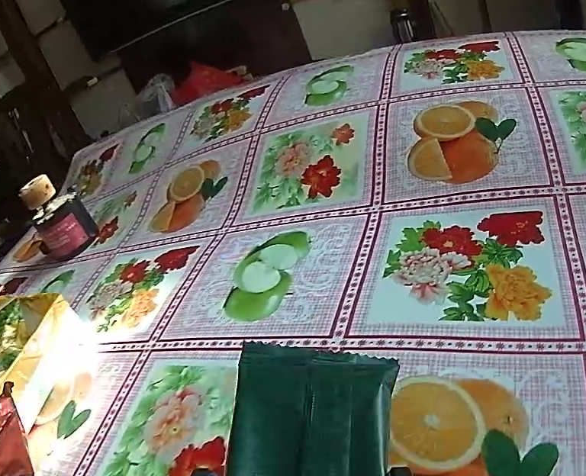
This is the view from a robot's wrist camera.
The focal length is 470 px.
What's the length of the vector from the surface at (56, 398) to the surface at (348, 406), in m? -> 0.231
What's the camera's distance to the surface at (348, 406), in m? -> 0.120
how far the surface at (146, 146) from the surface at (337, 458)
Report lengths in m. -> 0.519
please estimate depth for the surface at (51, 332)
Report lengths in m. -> 0.283
